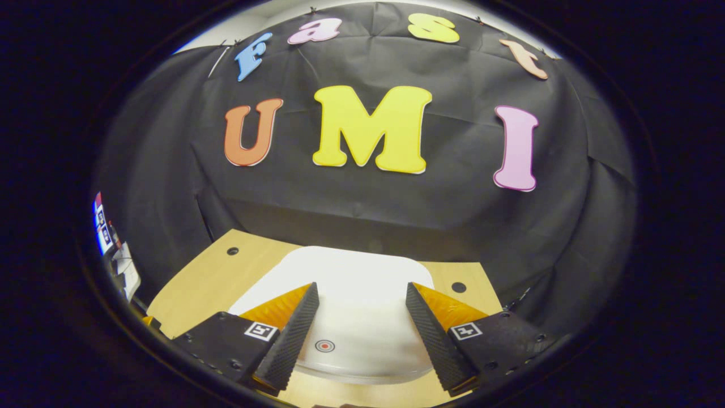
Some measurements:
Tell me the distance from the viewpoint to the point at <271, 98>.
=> 47.2 centimeters
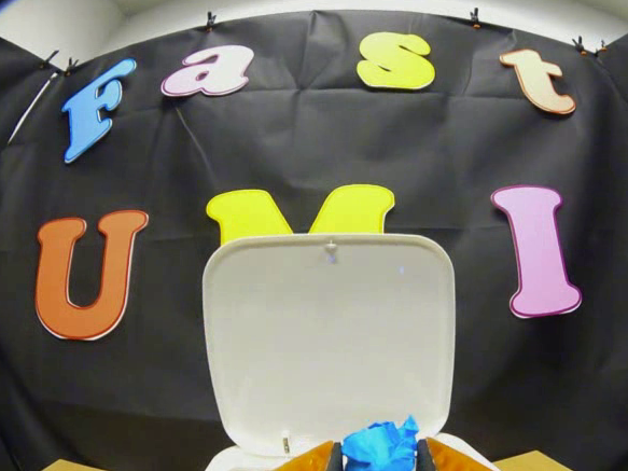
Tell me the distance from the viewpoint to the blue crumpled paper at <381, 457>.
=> 10.0 centimeters
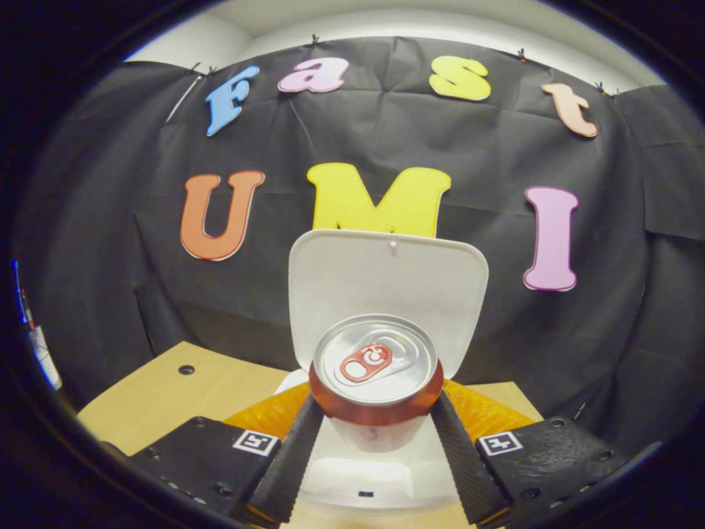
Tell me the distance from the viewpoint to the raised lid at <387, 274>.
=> 22.1 centimeters
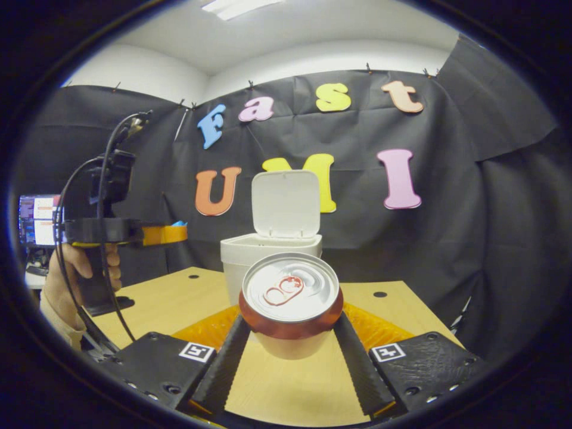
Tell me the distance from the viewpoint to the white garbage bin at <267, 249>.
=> 33.6 centimeters
